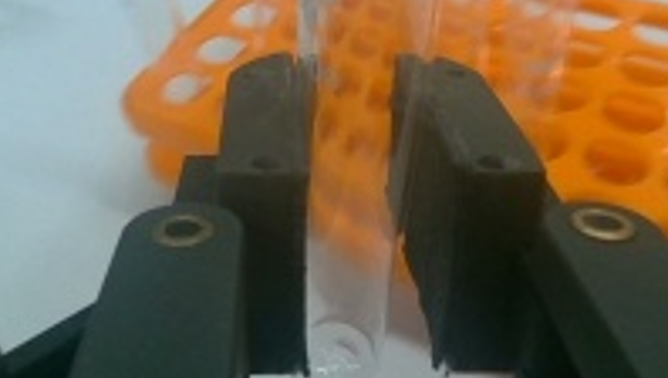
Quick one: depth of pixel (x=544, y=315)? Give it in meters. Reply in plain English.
From where the picture was taken, pixel (x=544, y=315) is about 0.076 m away.
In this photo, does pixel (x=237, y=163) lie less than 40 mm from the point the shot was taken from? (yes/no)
No
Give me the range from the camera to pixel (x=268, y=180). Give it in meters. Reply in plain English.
In camera coordinates, pixel (x=268, y=180) has a depth of 0.078 m.
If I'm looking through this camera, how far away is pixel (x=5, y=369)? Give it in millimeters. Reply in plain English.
The z-distance from the camera to pixel (x=5, y=369) is 61 mm.
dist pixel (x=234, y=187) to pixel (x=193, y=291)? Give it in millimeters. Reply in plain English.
Measured in 3D, the distance from pixel (x=234, y=187) to pixel (x=193, y=291) is 17 mm.
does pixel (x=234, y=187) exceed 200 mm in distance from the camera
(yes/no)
No
